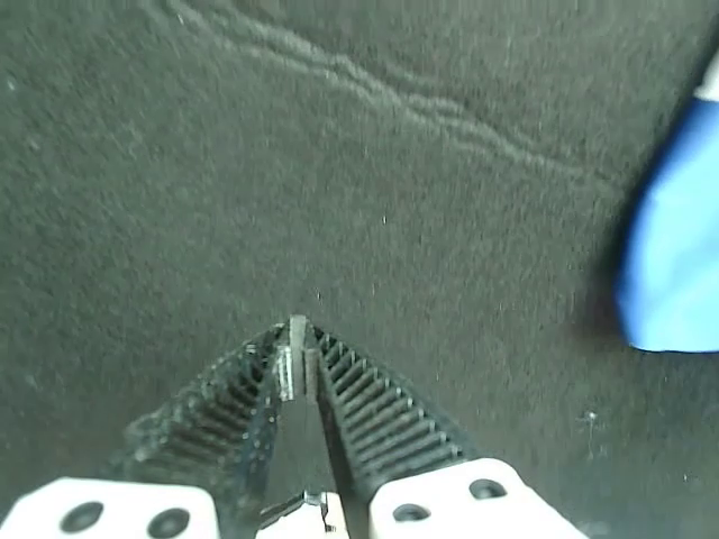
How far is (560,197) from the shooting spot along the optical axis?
0.229m

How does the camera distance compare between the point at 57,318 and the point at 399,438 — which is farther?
the point at 57,318

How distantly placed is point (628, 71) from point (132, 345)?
0.249 m

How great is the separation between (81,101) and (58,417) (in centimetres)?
15.1

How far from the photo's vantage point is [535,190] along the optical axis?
22.8cm

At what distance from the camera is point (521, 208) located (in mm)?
229

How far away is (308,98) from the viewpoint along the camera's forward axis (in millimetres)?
205

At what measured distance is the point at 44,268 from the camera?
226 millimetres

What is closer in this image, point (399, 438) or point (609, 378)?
point (399, 438)

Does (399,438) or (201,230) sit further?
(201,230)

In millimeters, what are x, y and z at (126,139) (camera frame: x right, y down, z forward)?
(-96, -52, 210)

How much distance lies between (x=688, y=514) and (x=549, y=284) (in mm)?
166

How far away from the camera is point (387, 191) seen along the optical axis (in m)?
0.217

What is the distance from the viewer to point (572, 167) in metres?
0.226

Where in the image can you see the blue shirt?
(674,246)

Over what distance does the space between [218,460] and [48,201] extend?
181 mm

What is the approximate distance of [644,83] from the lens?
215mm

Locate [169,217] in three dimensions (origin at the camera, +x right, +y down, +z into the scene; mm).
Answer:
(-82, -21, 220)
